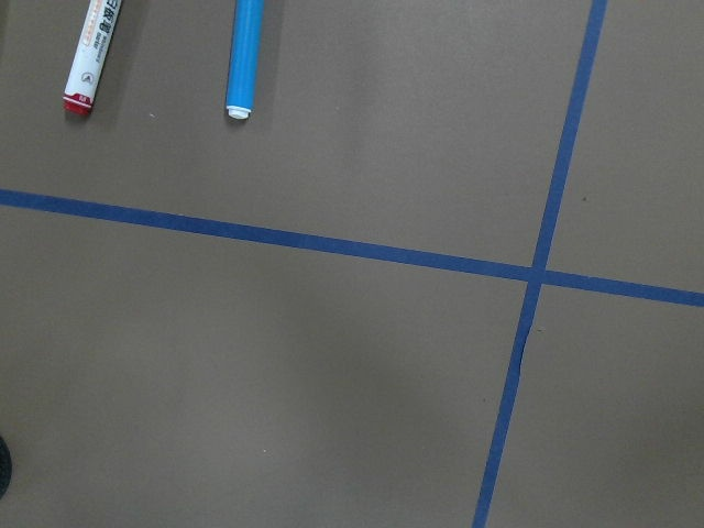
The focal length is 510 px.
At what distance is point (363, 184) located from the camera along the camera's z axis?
0.335 m

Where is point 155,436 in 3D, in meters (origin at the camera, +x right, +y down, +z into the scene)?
(-0.137, 0.121, 0.354)

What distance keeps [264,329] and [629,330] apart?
261mm

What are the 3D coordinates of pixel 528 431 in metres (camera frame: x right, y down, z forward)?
(0.130, 0.125, 0.374)

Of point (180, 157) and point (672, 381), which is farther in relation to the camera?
point (672, 381)

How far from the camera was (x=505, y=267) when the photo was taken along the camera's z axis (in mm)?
351

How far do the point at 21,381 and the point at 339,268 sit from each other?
0.227m

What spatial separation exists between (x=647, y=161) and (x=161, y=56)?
32.6 centimetres

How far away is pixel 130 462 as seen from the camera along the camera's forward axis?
356mm

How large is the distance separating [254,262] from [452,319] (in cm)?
14.2

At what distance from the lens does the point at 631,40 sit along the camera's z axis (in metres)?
0.331

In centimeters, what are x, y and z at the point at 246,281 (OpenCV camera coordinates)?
(-7.0, 1.3, 34.0)

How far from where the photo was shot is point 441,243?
34.5 centimetres

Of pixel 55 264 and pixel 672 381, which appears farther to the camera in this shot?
pixel 672 381

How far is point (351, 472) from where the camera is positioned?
36.9 centimetres

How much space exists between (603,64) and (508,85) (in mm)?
65

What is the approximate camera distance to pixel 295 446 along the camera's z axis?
0.362m

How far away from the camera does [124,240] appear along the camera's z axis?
330 mm

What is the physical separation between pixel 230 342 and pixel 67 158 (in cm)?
15.6

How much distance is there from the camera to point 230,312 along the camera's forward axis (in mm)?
343
